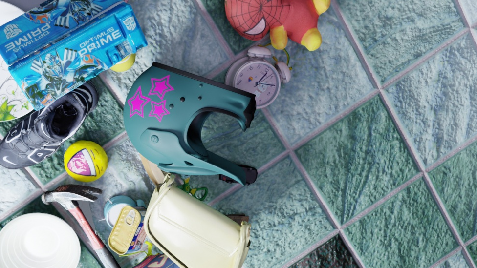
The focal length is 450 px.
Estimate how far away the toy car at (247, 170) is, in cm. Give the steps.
Endpoints: (219, 174), (256, 178)
Actual span: about 8.5 cm
Span in the image = sqrt((256 - 219)^2 + (178 - 174)^2) = 37 px
Depth = focal length * actual span / span in the image = 450 * 8.5 / 37 = 103.4 cm
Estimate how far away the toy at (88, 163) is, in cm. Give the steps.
Endpoints: (63, 161), (108, 161)
Actual span: about 9.5 cm
Span in the image = 108 - 63 = 45 px
Depth = focal length * actual span / span in the image = 450 * 9.5 / 45 = 95.0 cm
